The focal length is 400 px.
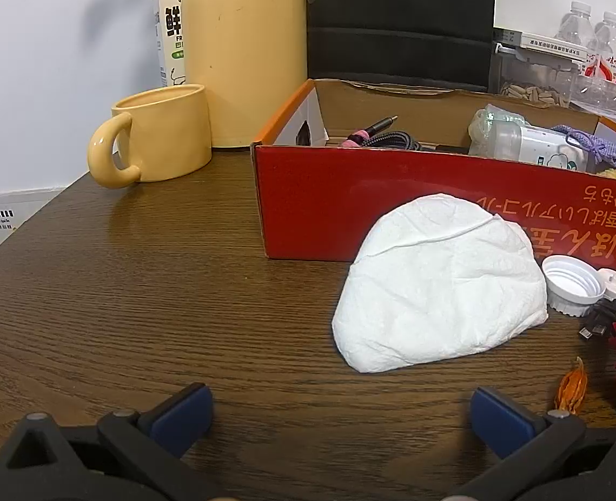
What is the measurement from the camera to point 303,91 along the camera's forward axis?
0.335 meters

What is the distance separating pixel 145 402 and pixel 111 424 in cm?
7.8

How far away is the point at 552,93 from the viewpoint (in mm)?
437

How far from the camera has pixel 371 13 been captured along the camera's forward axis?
459 millimetres

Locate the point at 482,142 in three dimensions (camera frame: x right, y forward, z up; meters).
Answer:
(0.163, 0.350, 0.106)

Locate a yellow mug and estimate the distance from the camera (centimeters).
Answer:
[157, 141], 34.4 centimeters

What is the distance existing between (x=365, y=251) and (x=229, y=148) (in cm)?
29.4

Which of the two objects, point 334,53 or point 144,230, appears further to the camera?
point 334,53

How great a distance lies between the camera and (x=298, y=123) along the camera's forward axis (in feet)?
0.982

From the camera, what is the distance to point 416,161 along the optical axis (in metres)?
0.191

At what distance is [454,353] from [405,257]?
1.93 inches

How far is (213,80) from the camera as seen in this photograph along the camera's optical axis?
386mm

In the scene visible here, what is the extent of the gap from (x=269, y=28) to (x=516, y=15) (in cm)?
40.9

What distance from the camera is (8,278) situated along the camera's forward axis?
0.246 meters

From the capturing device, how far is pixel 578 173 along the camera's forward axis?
0.583 feet

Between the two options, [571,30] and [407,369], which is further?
[571,30]

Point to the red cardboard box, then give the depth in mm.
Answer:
(341, 200), 210 mm

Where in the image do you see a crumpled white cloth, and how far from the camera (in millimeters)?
(438, 281), 177 millimeters

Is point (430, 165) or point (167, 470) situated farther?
point (430, 165)

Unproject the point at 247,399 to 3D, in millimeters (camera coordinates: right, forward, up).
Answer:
(-26, 157, -61)
